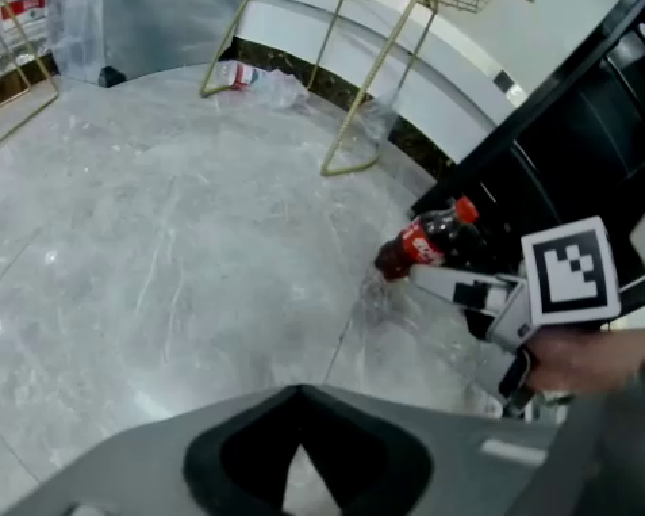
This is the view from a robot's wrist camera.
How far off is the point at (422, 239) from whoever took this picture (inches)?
10.3 in
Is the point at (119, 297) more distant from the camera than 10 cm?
yes
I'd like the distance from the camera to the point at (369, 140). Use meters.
0.600 m
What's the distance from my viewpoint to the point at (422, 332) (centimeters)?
31.9 cm
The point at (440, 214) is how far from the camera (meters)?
0.255 m
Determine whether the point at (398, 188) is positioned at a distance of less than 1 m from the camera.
yes
